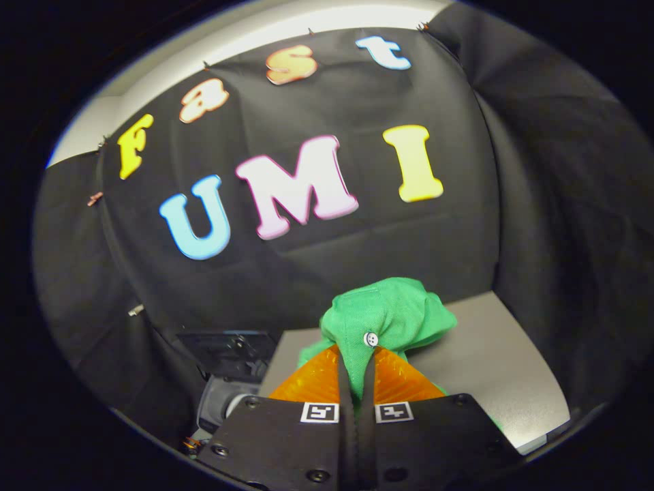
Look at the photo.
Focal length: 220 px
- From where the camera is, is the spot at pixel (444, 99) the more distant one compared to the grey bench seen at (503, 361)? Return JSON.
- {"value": true}
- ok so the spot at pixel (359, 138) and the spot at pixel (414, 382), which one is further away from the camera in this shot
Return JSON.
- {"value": "spot at pixel (359, 138)"}
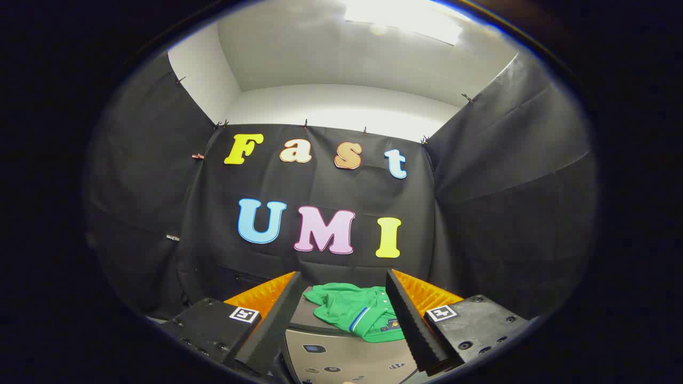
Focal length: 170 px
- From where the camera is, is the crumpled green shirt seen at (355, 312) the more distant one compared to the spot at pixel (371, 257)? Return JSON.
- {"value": false}
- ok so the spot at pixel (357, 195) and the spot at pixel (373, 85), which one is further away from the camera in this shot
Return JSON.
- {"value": "spot at pixel (373, 85)"}
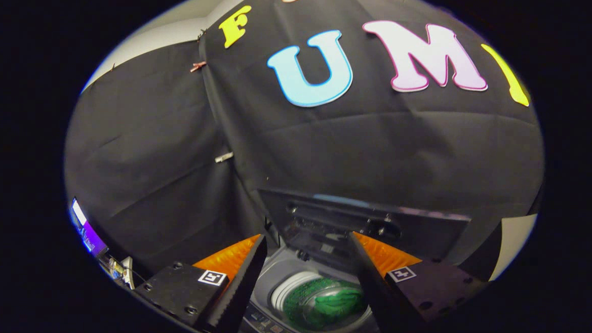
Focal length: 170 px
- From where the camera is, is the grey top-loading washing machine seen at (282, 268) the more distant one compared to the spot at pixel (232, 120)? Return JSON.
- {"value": false}
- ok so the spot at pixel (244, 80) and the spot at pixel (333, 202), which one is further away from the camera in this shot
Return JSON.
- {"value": "spot at pixel (244, 80)"}
